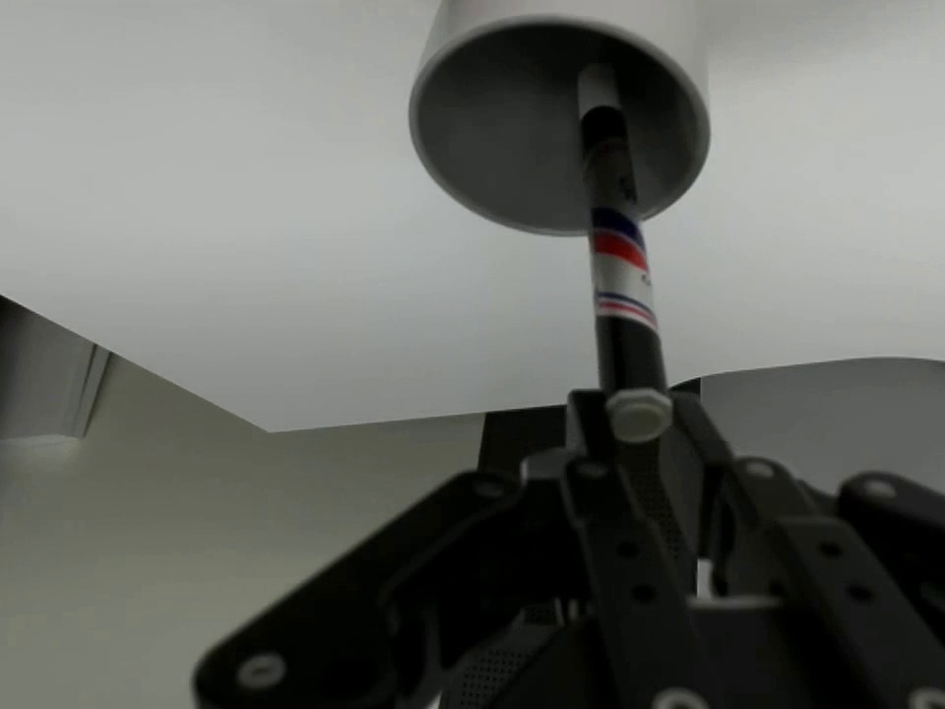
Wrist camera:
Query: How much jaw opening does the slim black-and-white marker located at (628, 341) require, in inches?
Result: approximately 0.5 in
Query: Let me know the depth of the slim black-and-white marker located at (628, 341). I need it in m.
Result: approximately 0.167 m
